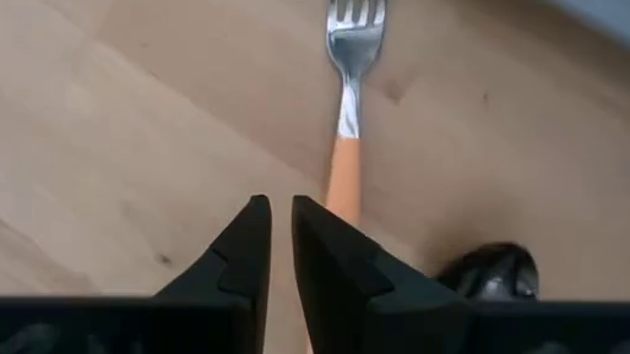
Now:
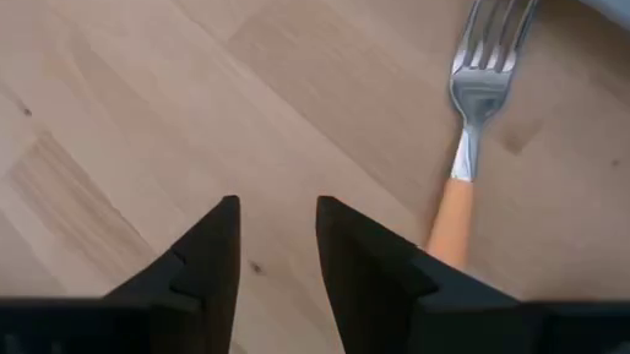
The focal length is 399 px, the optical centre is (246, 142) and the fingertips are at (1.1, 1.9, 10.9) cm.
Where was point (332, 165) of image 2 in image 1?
[223, 144]
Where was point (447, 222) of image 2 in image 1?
[340, 181]
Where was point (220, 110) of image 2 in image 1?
[101, 105]
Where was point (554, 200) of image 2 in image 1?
[437, 141]
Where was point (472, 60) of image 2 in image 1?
[345, 15]
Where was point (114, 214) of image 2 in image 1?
[7, 230]
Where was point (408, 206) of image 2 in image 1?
[301, 171]
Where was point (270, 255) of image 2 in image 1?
[179, 247]
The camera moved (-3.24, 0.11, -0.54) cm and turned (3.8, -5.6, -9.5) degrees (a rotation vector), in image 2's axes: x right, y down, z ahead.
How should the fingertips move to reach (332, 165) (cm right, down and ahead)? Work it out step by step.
In image 1: (223, 144)
Lens distortion: small
With the camera's turn undone = (223, 144) rotated by (-3.8, 5.6, 9.5) degrees = (260, 170)
Parallax in x = 260 − 332 = -72 px
Pixels from centre = 260 − 246 = 14 px
Depth = (focal length × move right − pixels from centre × move ahead) ÷ parallax = (399 × (-3.24) − 14 × (-0.54)) ÷ (-72) = (-1292.76 − (-7.56)) ÷ (-72) = -1285.2 ÷ (-72) = 17.9 cm
Right of the camera = (x − centre x) × depth ÷ focal length = (332 − 246) × 17.9 ÷ 399 = 3.9 cm
Down from the camera = (y − centre y) × depth ÷ focal length = (165 − 142) × 17.9 ÷ 399 = 1.0 cm
From the fingertips = (right, down, depth) − fingertips = (3.9, 1.0, 17.9) − (1.1, 1.9, 10.9) = (2.8, -0.9, 7.0) cm
Would the fingertips close on that exact spot? no
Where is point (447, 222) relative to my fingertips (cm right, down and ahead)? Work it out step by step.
In image 1: (340, 181)
Lens distortion: small
With the camera's turn undone = (340, 181) rotated by (-3.8, 5.6, 9.5) degrees = (373, 228)
Parallax in x = 373 − 447 = -74 px
Pixels from centre = 373 − 246 = 127 px
Depth = (focal length × move right − pixels from centre × move ahead) ÷ parallax = (399 × (-3.24) − 127 × (-0.54)) ÷ (-74) = (-1292.76 − (-68.58)) ÷ (-74) = -1224.18 ÷ (-74) = 16.5 cm
Right of the camera = (x − centre x) × depth ÷ focal length = (447 − 246) × 16.5 ÷ 399 = 8.3 cm
Down from the camera = (y − centre y) × depth ÷ focal length = (222 − 142) × 16.5 ÷ 399 = 3.3 cm
From the fingertips = (right, down, depth) − fingertips = (8.3, 3.3, 16.5) − (1.1, 1.9, 10.9) = (7.2, 1.4, 5.6) cm
Would the fingertips close on that exact spot? no
